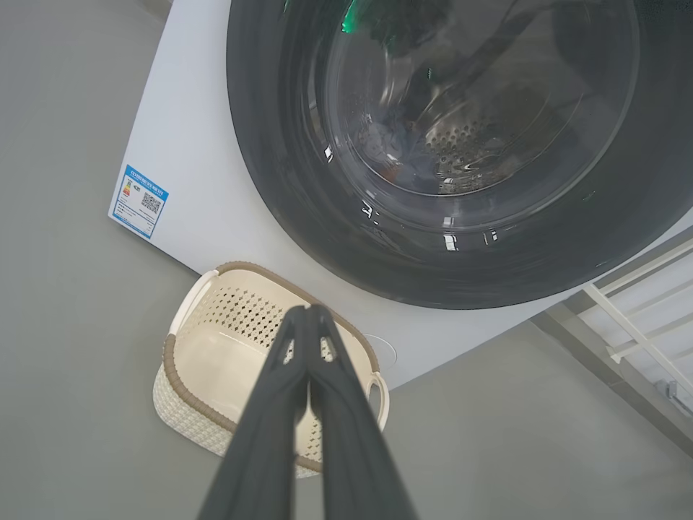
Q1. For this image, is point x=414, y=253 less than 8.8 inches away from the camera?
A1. no

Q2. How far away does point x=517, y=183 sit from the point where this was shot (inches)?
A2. About 16.2 inches.

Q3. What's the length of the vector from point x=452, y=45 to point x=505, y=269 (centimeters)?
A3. I'd say 24.4 centimeters.

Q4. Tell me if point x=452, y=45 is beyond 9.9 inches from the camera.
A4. yes

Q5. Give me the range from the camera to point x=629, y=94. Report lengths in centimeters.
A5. It's 32.2 centimeters away.

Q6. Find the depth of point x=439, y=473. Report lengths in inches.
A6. 26.8 inches or so.

